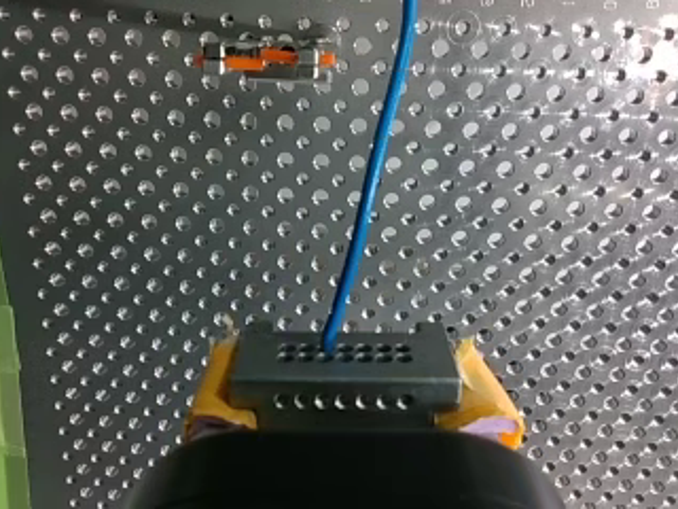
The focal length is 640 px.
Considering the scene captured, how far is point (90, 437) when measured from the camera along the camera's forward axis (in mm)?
426

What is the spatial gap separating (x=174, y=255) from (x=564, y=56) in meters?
0.24

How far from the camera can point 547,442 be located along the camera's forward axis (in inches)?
15.90

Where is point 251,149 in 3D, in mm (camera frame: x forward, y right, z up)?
(353, -48, 58)

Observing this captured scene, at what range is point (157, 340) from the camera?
401 millimetres

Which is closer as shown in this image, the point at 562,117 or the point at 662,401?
the point at 562,117

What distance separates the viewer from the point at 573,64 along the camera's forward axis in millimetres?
327

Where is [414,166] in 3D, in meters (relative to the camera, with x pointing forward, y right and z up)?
(0.350, 0.041, 0.048)

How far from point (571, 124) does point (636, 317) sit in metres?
0.12

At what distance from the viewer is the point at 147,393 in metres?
0.41

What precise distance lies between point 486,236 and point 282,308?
12.7 centimetres

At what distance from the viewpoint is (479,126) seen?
0.34 metres

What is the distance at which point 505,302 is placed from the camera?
0.37m

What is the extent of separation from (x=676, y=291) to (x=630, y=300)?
25mm

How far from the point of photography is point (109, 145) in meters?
0.36

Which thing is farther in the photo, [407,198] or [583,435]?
[583,435]

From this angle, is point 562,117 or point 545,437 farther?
point 545,437
